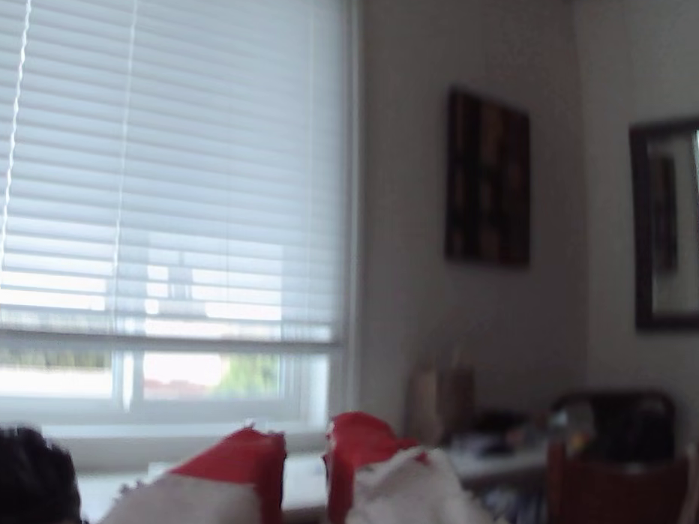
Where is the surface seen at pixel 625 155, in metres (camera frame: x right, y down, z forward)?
(0.891, -0.336, 2.809)

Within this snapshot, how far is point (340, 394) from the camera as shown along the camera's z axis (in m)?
2.137

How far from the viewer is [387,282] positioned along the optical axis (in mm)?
2260

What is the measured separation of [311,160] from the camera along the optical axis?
2.122 metres

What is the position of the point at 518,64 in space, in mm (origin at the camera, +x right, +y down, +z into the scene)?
(517, -588, 2677)

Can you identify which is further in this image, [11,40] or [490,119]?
[490,119]

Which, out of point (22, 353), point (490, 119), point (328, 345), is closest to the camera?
point (22, 353)

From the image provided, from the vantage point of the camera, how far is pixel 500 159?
8.463ft

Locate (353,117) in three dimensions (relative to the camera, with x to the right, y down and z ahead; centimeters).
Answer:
(1.3, -34.8, 221.2)

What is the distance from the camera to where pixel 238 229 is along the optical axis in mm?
1979

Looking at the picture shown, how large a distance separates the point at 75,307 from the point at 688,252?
179.2 cm

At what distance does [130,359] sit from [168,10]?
0.748 meters

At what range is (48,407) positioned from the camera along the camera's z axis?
1674 mm

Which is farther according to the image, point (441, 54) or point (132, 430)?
point (441, 54)

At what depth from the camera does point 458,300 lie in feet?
7.949

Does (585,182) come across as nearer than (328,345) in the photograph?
No

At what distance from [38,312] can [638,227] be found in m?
1.848

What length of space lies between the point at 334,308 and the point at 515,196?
75.9 cm

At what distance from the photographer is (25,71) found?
5.506 ft

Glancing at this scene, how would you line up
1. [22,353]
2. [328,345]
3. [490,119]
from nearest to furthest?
[22,353], [328,345], [490,119]

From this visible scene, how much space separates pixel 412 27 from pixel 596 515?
4.421 feet

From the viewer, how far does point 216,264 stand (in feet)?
6.346

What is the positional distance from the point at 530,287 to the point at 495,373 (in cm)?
29.1
